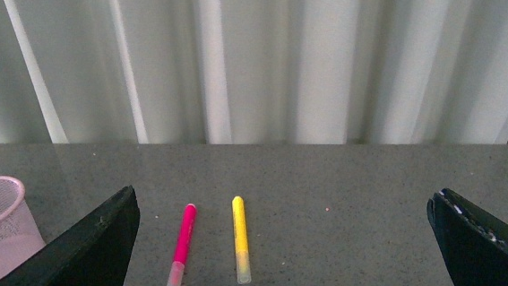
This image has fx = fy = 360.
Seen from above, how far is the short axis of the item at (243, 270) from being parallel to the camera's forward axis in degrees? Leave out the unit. 84
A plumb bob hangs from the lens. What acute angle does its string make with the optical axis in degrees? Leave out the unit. 58
